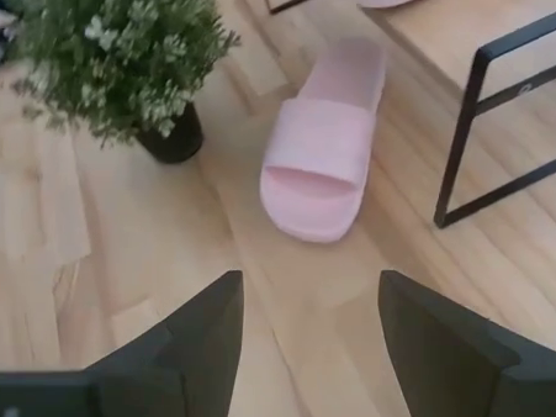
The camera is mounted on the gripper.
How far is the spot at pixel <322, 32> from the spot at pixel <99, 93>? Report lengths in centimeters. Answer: 32
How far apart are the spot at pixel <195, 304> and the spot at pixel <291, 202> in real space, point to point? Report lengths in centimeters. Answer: 29
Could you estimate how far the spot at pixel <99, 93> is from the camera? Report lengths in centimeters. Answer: 31
